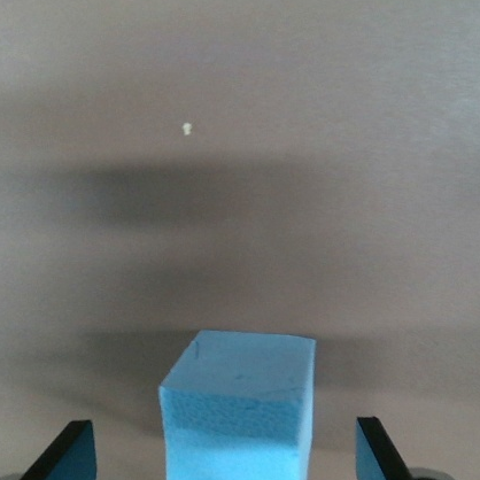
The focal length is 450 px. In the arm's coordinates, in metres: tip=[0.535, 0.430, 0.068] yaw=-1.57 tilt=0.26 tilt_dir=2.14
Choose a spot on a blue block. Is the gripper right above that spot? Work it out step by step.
Blue block: at (239, 441)
Going straight down, the gripper lands at: (227, 426)
Error right in the image ≈ 0.005 m
Error up in the image ≈ -0.006 m
Image right, in the arm's axes = (cos(yaw), sin(yaw)) = (cos(-1.57), sin(-1.57)) = (0.001, -1.000)
Image up, in the arm's axes = (-sin(yaw), cos(yaw)) = (1.000, 0.001)
Move = error right × image right + error up × image up = 0.005 × (0.001, -1.000) + (-0.006) × (1.000, 0.001) = (-0.006, -0.005) m
Goal = tip + move = (0.535, 0.430) + (-0.006, -0.005) = (0.529, 0.425) m
Length of the move = √((-0.006)² + (-0.005)²) = 0.008 m
Lined up (within 0.02 m)? 0.008 < 0.02, so yes
